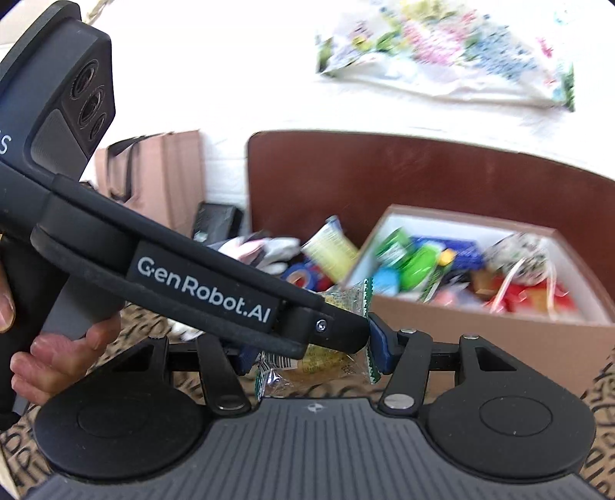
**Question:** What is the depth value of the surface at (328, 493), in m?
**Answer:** Its depth is about 0.03 m.

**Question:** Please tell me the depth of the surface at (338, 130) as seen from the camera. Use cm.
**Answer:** It's about 47 cm away.

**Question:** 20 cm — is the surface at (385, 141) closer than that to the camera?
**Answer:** No

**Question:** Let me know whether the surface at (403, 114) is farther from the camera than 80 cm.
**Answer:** No

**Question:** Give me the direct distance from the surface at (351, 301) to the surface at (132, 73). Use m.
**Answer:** I get 0.90 m.

